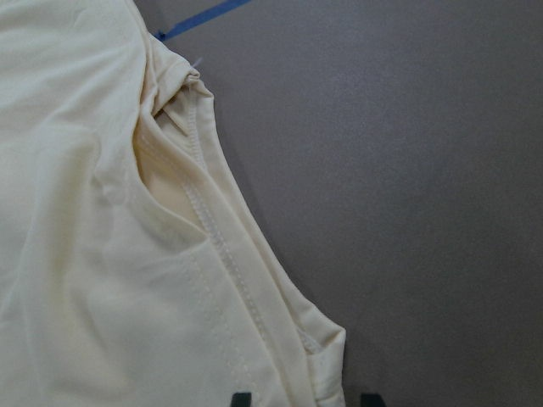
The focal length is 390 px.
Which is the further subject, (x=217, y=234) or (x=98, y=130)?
(x=98, y=130)

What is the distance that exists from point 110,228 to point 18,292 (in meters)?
0.06

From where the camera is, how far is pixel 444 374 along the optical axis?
154 millimetres

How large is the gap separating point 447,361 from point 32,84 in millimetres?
292

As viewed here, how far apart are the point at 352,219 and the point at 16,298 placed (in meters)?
0.17

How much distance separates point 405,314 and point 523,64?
0.459 feet

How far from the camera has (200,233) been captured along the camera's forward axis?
0.20m

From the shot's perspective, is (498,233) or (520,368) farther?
(498,233)

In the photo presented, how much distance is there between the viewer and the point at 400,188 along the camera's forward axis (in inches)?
7.38

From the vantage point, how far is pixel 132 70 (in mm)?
244

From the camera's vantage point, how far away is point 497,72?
0.20 m

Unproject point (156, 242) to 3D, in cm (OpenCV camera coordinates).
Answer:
(-5.9, 2.1, 20.0)

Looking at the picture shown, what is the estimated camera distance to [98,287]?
19.3 cm

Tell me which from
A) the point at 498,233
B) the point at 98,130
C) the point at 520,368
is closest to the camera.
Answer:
the point at 520,368

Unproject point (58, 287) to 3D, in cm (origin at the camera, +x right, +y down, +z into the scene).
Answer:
(-10.4, 4.2, 19.0)

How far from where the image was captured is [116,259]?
20.1 cm

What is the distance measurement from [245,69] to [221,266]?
12.2cm

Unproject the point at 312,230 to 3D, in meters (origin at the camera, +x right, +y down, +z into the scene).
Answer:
(0.019, 0.014, 0.190)

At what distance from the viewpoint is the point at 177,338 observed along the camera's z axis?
178mm

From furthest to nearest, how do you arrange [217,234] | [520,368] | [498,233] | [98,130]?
[98,130] → [217,234] → [498,233] → [520,368]

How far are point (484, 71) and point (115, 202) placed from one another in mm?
207

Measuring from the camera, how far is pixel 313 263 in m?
0.18

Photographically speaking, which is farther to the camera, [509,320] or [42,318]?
[42,318]
